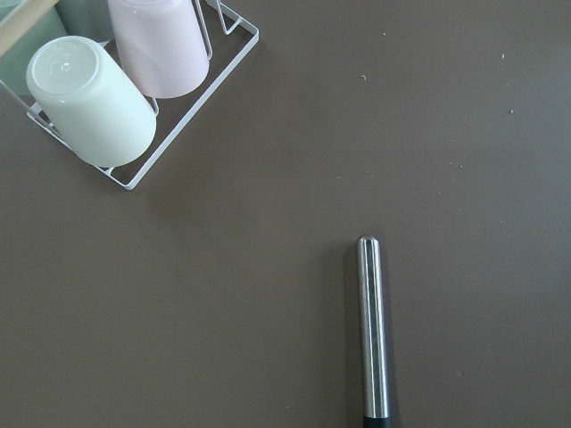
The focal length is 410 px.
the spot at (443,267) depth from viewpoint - 44.1 cm
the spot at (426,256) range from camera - 44.2 cm
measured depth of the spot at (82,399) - 38.9 cm
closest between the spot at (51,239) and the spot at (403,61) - the spot at (51,239)
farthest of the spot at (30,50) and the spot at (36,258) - the spot at (36,258)
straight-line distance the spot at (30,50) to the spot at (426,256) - 40.5 cm
